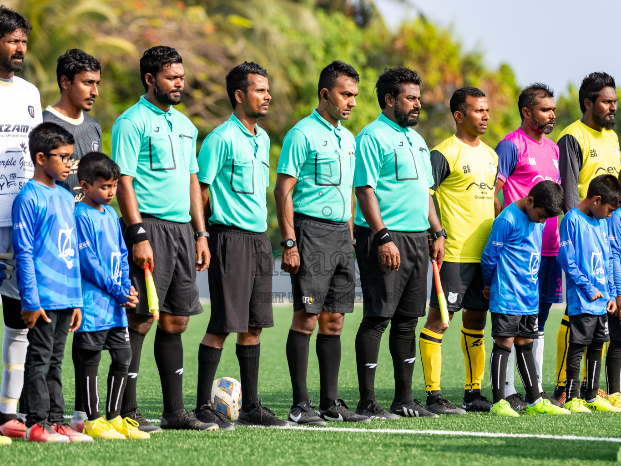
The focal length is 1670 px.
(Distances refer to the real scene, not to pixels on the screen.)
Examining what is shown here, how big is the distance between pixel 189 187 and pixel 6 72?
146 centimetres

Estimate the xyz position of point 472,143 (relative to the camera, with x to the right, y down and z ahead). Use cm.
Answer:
(134, -74, 1378)

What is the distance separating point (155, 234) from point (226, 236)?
0.76 meters

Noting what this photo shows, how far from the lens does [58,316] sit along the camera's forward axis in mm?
10073

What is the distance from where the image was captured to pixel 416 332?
28.2 metres

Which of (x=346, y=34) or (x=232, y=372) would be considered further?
(x=346, y=34)

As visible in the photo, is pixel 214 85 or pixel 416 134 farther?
pixel 214 85

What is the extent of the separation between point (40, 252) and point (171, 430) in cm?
179

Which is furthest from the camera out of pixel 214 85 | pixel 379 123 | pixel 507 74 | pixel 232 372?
pixel 507 74

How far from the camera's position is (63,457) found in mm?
8963

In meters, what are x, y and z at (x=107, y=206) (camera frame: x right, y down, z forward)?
(-1.29, -0.17, 10.60)

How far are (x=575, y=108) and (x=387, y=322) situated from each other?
67672 mm

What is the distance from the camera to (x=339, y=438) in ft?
34.5

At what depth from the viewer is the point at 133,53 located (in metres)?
40.7

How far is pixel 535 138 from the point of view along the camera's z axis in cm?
1422

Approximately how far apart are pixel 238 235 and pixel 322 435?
1.64m

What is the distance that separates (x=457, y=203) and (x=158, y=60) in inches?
128

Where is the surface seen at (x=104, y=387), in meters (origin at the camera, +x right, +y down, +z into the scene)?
(-1.95, 1.47, 15.84)

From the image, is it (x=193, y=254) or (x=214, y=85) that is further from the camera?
(x=214, y=85)

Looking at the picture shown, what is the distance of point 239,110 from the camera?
12.1 m

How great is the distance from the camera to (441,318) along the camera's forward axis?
13.0m

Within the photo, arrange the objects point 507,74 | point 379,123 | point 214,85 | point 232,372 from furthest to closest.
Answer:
point 507,74, point 214,85, point 232,372, point 379,123

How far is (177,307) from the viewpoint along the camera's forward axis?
11.2 m
